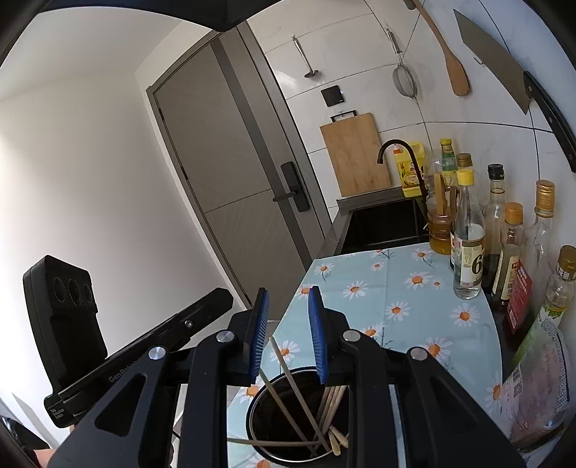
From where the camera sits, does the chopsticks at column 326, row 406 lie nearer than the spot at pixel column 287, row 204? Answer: yes
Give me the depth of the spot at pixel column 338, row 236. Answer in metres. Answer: That's 0.829 metres.
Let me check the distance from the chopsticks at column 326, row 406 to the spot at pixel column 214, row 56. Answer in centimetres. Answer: Straight line: 152.4 centimetres.
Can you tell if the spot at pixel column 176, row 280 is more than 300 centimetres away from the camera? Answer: no
